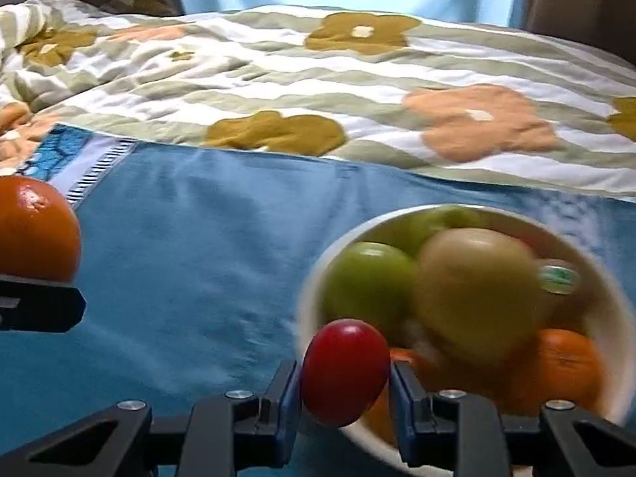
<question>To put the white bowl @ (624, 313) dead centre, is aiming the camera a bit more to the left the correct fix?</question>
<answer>no</answer>
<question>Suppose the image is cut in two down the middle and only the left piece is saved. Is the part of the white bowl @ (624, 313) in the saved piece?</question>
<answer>no</answer>
